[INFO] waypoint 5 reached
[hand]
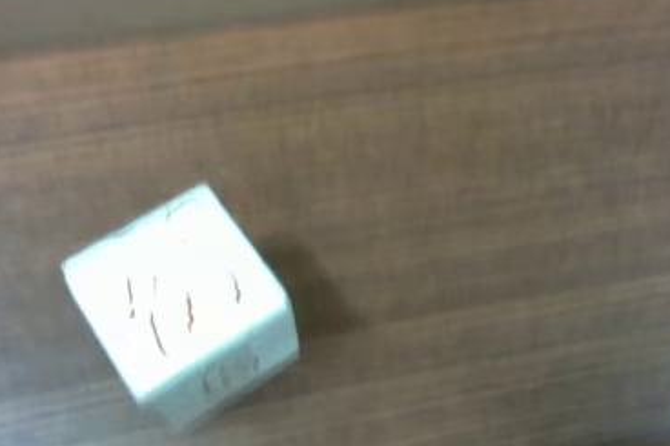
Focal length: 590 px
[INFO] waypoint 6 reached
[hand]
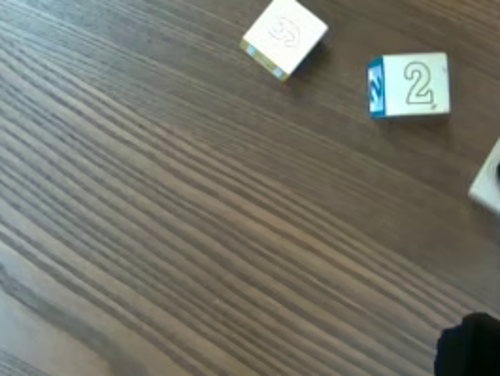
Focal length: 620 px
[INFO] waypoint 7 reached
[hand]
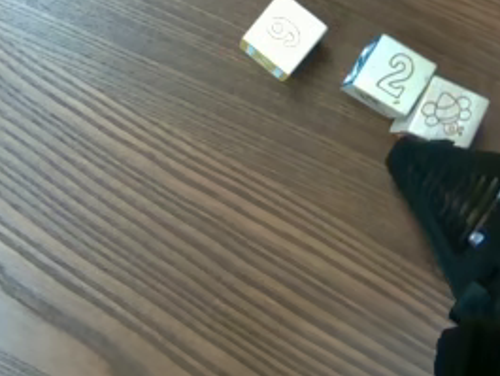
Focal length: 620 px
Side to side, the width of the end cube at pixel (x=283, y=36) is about 29 millimeters.
